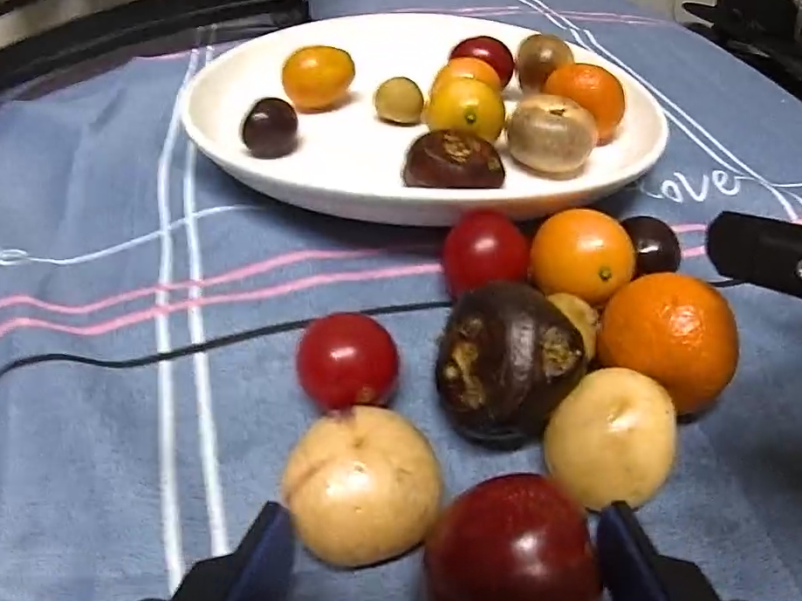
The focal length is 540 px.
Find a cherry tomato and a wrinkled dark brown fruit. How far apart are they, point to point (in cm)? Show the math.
Cherry tomato: at (348, 359), depth ≈ 14.3 cm
Wrinkled dark brown fruit: at (510, 362), depth ≈ 13.4 cm
Difference in the image plane ≈ 4.2 cm
Depth difference = 14.3 - 13.4 = 0.9 cm
Total distance = √(difference in the image plane² + depth difference²) = √(4.2² + 0.9²) = 4.3 cm
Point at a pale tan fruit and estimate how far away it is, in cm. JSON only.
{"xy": [363, 486], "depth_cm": 11.6}
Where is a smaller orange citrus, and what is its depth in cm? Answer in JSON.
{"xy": [581, 255], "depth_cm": 16.8}
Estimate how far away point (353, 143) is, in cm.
24.7
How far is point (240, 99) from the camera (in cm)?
25.8
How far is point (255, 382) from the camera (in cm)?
16.3
